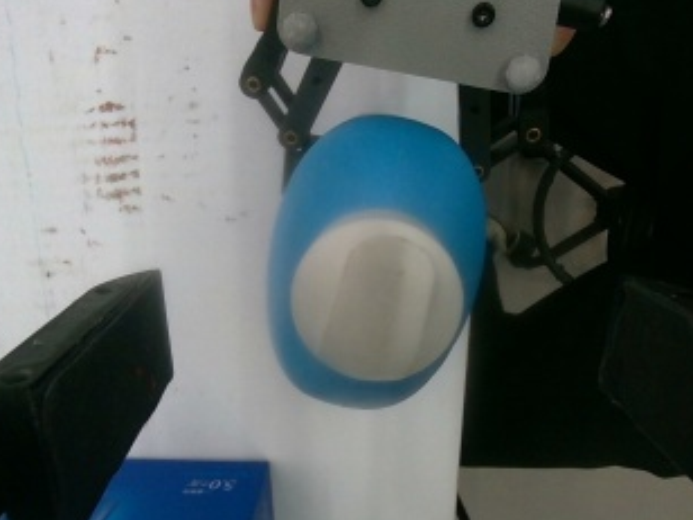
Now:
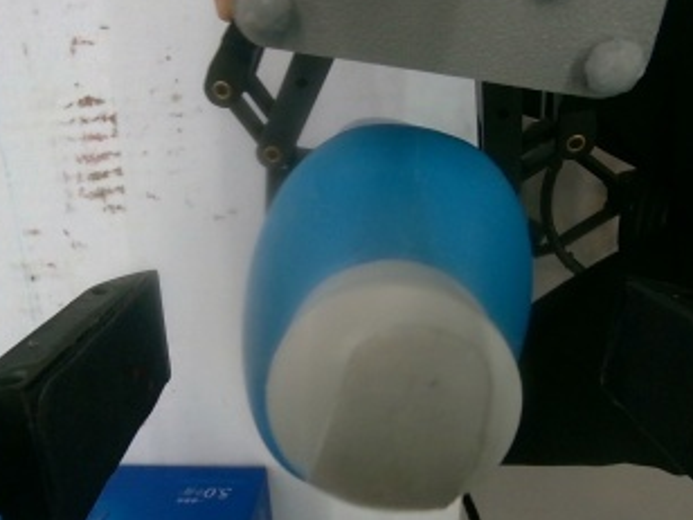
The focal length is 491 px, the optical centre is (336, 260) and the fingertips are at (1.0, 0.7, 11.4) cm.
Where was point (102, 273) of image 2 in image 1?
[116, 271]
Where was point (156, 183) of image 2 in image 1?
[171, 185]
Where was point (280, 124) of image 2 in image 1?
[297, 114]
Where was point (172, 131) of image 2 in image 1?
[188, 137]
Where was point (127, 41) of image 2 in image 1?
[148, 51]
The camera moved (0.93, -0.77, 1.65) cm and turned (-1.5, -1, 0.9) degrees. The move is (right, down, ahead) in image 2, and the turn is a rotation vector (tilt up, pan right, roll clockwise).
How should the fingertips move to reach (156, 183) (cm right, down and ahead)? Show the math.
In image 1: (171, 185)
Lens distortion: small
Corrected for the turn = (171, 185) rotated by (1.5, 1, -0.9) degrees = (179, 175)
Disparity in x = 179 - 156 = 23 px
Pixels from centre = 179 - 336 = -157 px
Depth = (focal length * move right - pixels from centre * move ahead) / disparity = (491 * 0.93 - (-157) * 1.65) / 23 = (456.63 - (-259.05)) / 23 = 715.68 / 23 = 31.1 cm
Right of the camera = (x - centre x) * depth / focal length = (156 - 336) * 31.1 / 491 = -11.4 cm
Down from the camera = (y - centre y) * depth / focal length = (183 - 260) * 31.1 / 491 = -4.9 cm
From the fingertips = (right, down, depth) - fingertips = (-11.4, -4.9, 31.1) - (1.0, 0.7, 11.4) = (-12.4, -5.6, 19.7) cm
Between the fingers? no
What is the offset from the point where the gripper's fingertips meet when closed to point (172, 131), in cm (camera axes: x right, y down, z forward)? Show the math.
In image 1: (188, 137)
Lens distortion: small
Corrected for the turn = (188, 137) rotated by (1.5, 1, -0.9) degrees = (194, 126)
Disparity in x = 194 - 172 = 22 px
Pixels from centre = 194 - 336 = -142 px
Depth = (focal length * move right - pixels from centre * move ahead) / disparity = (491 * 0.93 - (-142) * 1.65) / 22 = (456.63 - (-234.3)) / 22 = 690.93 / 22 = 31.4 cm
Right of the camera = (x - centre x) * depth / focal length = (172 - 336) * 31.4 / 491 = -10.5 cm
Down from the camera = (y - centre y) * depth / focal length = (131 - 260) * 31.4 / 491 = -8.2 cm
From the fingertips = (right, down, depth) - fingertips = (-10.5, -8.2, 31.4) - (1.0, 0.7, 11.4) = (-11.5, -8.9, 20.0) cm
Between the fingers? no
